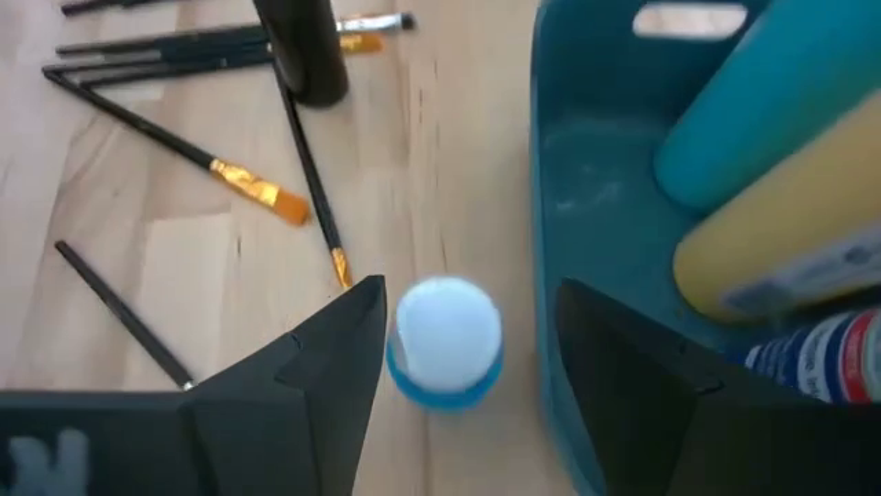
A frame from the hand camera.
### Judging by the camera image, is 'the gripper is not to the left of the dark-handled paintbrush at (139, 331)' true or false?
true

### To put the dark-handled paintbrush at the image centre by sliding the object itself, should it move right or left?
right

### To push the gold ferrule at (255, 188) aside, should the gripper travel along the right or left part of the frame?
left

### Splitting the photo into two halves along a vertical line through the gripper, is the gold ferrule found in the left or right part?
left

